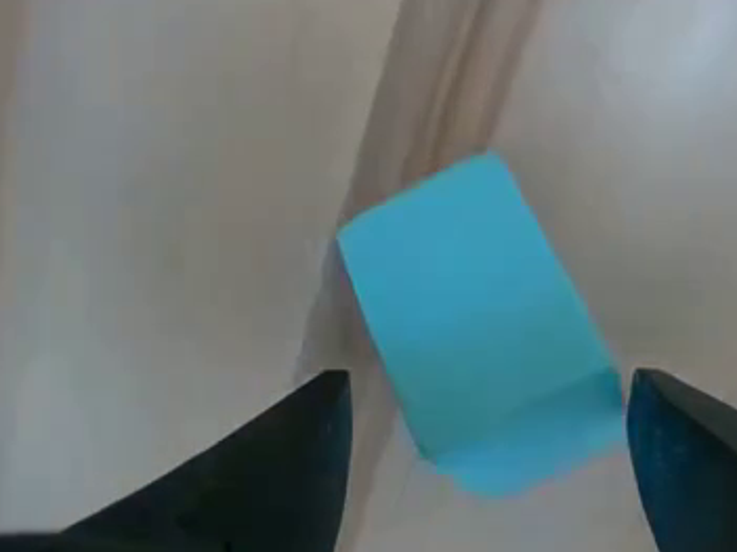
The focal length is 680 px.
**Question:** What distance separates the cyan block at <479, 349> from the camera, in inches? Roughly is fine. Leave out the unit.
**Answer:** 4

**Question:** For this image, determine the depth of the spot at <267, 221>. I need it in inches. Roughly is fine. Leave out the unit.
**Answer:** 5

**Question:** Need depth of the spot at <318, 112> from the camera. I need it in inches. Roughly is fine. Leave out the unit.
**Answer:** 4

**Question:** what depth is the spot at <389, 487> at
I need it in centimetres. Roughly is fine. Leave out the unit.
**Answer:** 13

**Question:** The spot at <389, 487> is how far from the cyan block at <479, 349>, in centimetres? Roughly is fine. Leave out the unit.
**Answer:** 5

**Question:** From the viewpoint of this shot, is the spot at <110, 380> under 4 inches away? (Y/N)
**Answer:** N.

